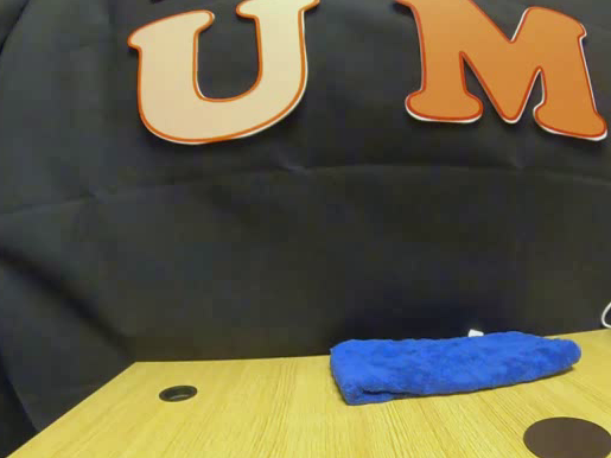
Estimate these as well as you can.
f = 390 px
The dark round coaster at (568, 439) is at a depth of nine inches.
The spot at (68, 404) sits twenty-two inches from the camera.
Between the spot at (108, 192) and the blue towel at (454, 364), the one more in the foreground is the blue towel at (454, 364).
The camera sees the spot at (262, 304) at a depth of twenty-three inches.
